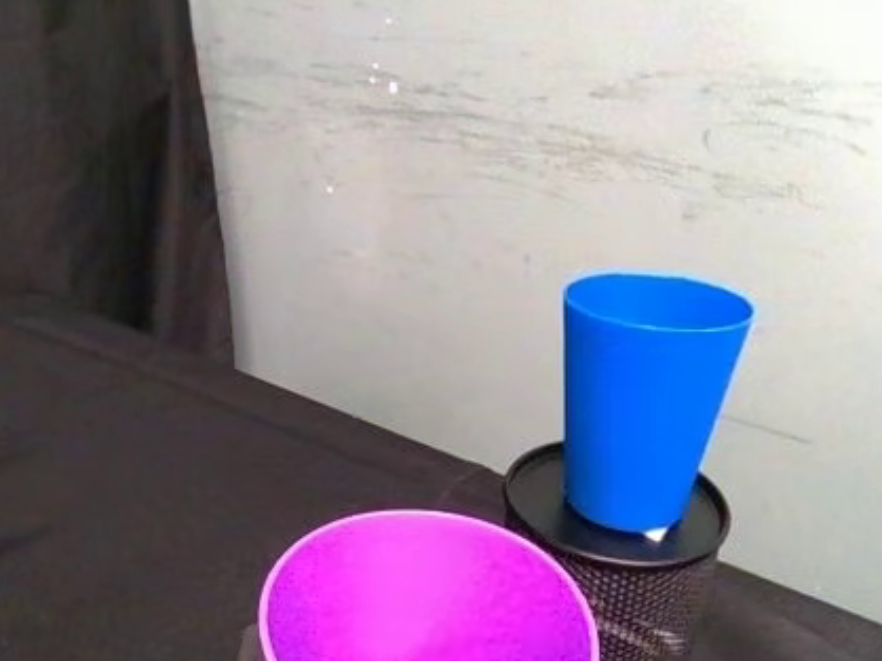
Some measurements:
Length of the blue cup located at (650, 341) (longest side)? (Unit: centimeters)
around 9.6 cm

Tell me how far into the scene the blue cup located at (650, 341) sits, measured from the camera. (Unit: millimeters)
around 264 mm

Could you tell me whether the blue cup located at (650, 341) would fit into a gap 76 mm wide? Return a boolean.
true

